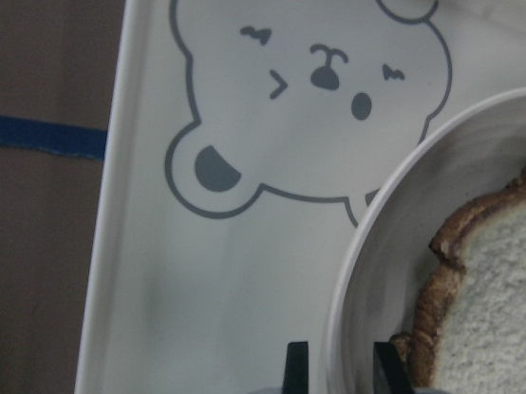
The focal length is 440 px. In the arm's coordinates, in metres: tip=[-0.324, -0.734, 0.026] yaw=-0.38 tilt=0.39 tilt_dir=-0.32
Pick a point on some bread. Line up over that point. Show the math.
Bread: at (509, 330)
Spot straight below the gripper: (328, 360)
Offset right in the picture ~ 0.061 m
Offset up in the picture ~ 0.012 m
Picture right, in the arm's axes = (cos(yaw), sin(yaw)) = (cos(-0.38), sin(-0.38)) = (0.929, -0.371)
Picture up, in the arm's axes = (-sin(yaw), cos(yaw)) = (0.371, 0.929)
Move = offset right * picture right + offset up * picture up = 0.061 * (0.929, -0.371) + 0.012 * (0.371, 0.929) = (0.061, -0.011) m
Goal = tip + move = (-0.324, -0.734) + (0.061, -0.011) = (-0.263, -0.745) m
Length of the move = sqrt(0.061**2 + (-0.011)**2) = 0.062 m
Lined up before moving (within 0.02 m)? 0.062 >= 0.02, so no
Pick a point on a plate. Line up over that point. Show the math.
Plate: at (481, 149)
Spot straight below the gripper: (328, 360)
Offset right in the picture ~ 0.072 m
Offset up in the picture ~ 0.081 m
Picture right, in the arm's axes = (cos(yaw), sin(yaw)) = (cos(-0.38), sin(-0.38)) = (0.929, -0.371)
Picture up, in the arm's axes = (-sin(yaw), cos(yaw)) = (0.371, 0.929)
Move = offset right * picture right + offset up * picture up = 0.072 * (0.929, -0.371) + 0.081 * (0.371, 0.929) = (0.097, 0.049) m
Goal = tip + move = (-0.324, -0.734) + (0.097, 0.049) = (-0.227, -0.685) m
Length of the move = sqrt(0.097**2 + 0.049**2) = 0.109 m
Lined up before moving (within 0.02 m)? 0.109 >= 0.02, so no
